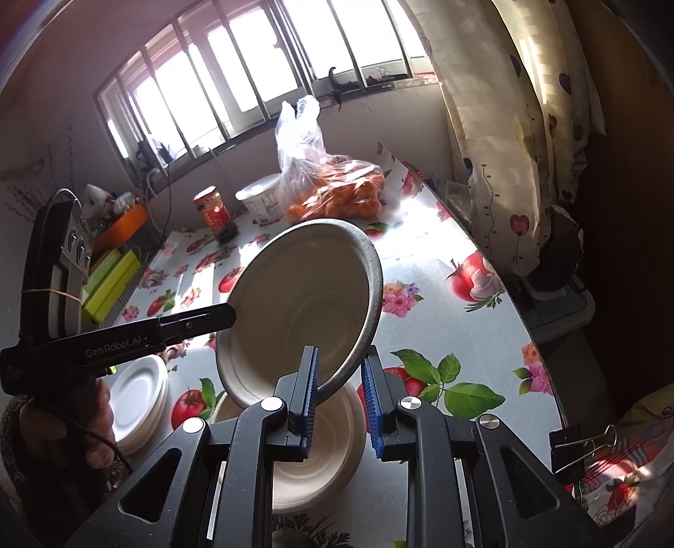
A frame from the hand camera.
If I'm looking through this camera, how far away is the spot at <203, 138> in cm? Answer in JSON. -> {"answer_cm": 64.6}
What depth would a depth sensor at the camera report for the spot at <484, 380> in cm? Answer in JSON. -> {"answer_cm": 18.7}
i need the depth for the spot at <460, 416>
In cm, please. Answer in JSON. -> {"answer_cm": 17.4}
Which has the larger distance to the camera, the spot at <378, 107> or the spot at <536, 228>? Answer in JSON. -> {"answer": "spot at <378, 107>"}
If you stretched a string from the spot at <460, 416> straight to the spot at <484, 380>, how long would it be in cm? Answer in JSON. -> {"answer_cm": 3.9}
